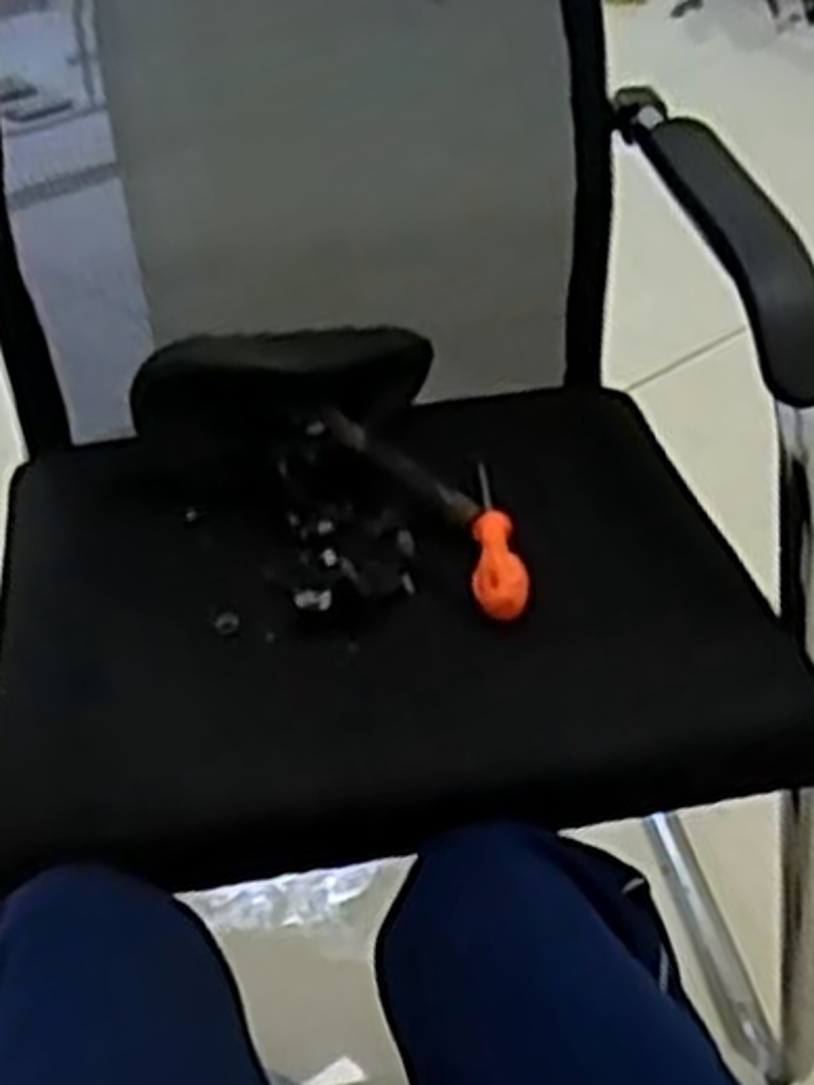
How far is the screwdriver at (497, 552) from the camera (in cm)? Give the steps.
Edge pixels: (487, 468), (487, 617)
Real size parallel to the image plane ~ 9.5 cm
Size in the image = 617 - 468 = 149 px
Focal length ~ 1540 px
Depth = focal length * real size / size in the image = 1540 * 9.5 / 149 = 98.2 cm
